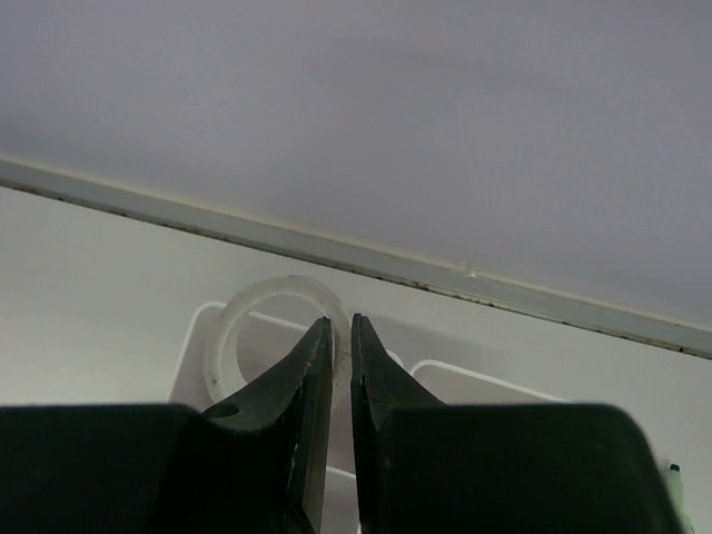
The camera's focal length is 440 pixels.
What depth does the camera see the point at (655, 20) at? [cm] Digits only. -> 21.3
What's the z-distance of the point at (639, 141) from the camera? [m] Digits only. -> 0.263
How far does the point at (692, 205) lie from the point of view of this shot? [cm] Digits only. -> 28.9
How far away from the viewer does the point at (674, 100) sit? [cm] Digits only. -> 24.0
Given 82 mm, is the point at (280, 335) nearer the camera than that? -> No
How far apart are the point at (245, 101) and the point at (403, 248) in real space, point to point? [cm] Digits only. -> 18.0
